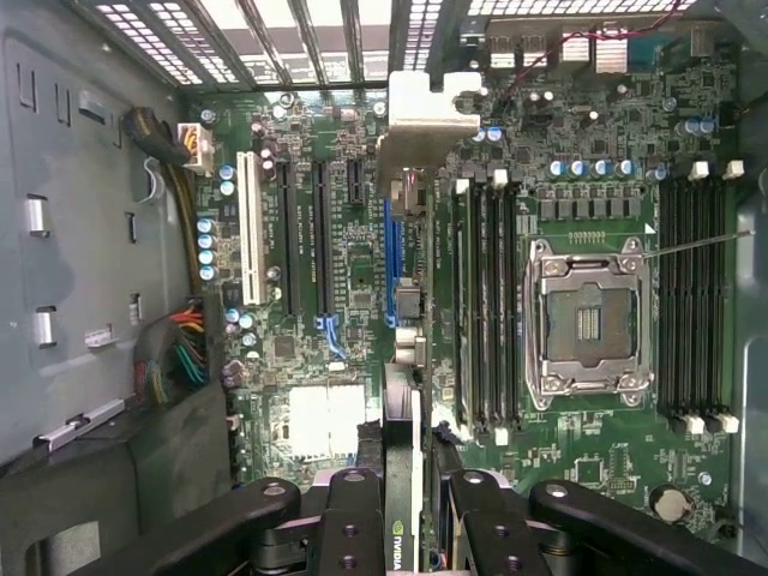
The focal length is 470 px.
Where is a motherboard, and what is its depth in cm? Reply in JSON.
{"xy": [567, 341], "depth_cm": 28.1}
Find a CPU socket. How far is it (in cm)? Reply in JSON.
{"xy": [588, 300], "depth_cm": 28.0}
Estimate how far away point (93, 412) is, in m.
0.184
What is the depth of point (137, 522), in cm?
16.9
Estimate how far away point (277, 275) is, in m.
0.276
